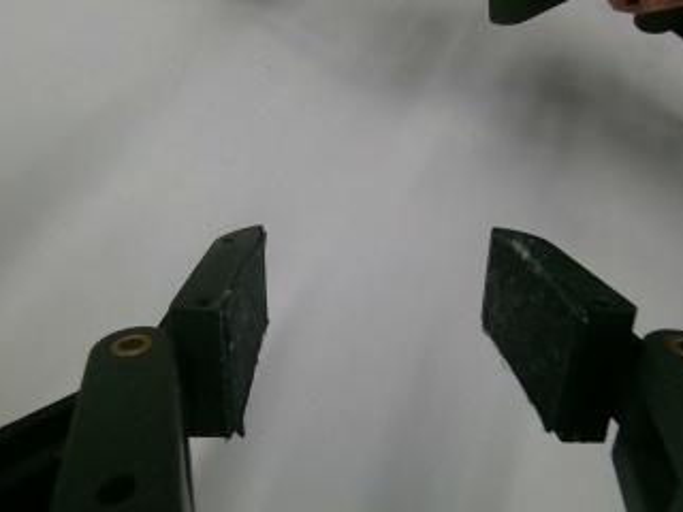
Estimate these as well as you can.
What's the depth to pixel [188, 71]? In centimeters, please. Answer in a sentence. In this image, the depth of pixel [188, 71] is roughly 21.1 cm.
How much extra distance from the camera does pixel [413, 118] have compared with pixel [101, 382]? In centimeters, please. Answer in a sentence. Relative to the camera, pixel [413, 118] is deeper than pixel [101, 382] by 18.6 cm.
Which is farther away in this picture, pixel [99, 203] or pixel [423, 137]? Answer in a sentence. Seen from the camera, of pixel [99, 203] and pixel [423, 137] the further one is pixel [423, 137].
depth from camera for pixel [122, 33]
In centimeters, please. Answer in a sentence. The distance from the camera to pixel [122, 33] is 20.7 cm.
